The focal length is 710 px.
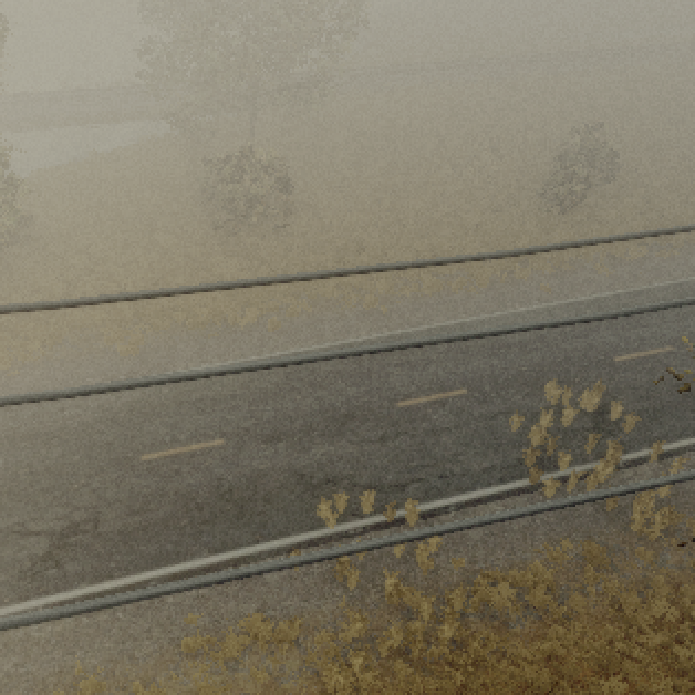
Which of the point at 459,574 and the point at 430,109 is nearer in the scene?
the point at 459,574

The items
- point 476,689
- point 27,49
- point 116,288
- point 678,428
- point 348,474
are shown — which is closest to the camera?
point 476,689

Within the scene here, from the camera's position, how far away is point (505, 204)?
108ft

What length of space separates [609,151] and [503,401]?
18.5 m

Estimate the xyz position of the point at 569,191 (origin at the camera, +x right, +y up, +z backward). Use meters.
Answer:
(9.88, 7.09, -32.13)

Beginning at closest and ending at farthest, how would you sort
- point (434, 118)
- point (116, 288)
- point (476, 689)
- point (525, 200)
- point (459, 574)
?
1. point (476, 689)
2. point (459, 574)
3. point (116, 288)
4. point (525, 200)
5. point (434, 118)

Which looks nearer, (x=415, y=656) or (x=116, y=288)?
(x=415, y=656)

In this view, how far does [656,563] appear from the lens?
17.2m

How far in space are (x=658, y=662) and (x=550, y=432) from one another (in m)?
6.55

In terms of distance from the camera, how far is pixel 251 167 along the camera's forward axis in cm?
2905

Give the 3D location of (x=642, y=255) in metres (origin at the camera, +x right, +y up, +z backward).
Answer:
(11.80, 3.79, -29.20)

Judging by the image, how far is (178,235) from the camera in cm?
2922

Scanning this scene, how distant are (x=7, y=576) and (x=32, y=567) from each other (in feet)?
1.74

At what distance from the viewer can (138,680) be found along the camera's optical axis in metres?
14.3

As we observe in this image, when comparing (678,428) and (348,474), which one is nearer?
(348,474)

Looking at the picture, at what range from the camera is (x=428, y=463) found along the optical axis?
1916 cm

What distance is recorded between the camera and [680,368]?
75.0 feet

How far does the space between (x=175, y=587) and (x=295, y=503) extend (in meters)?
14.3
